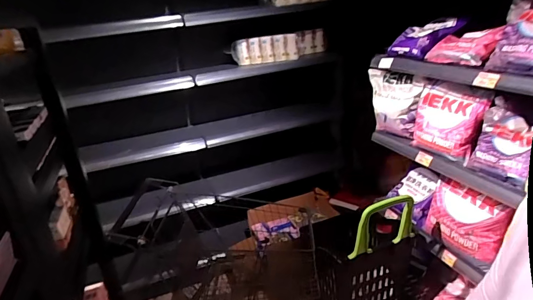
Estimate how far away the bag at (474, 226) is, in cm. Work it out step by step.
Edges: (430, 204), (503, 237)
True size ≈ 30.9 cm
Size in the image = √((503 − 430)² + (237 − 204)²) = 80 px
Focal length ≈ 360 px
Distance = focal length × true size ÷ size in the image = 360 × 30.9 ÷ 80 = 139.1 cm
